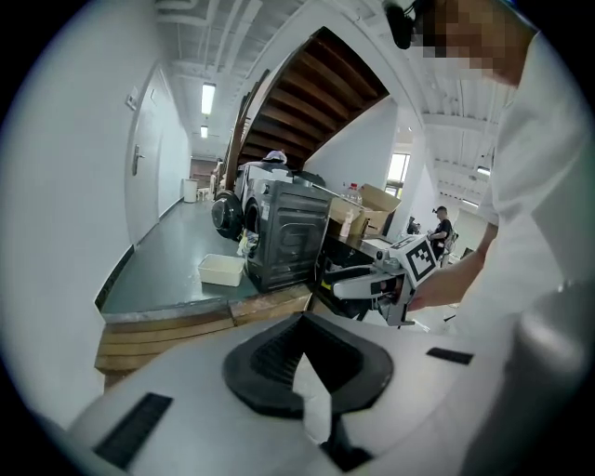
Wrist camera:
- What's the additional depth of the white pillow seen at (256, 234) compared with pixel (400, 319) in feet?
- I can't tell, because I don't see any white pillow.
- Depth of the dark washing machine from the viewer in feet?
- 3.4 ft
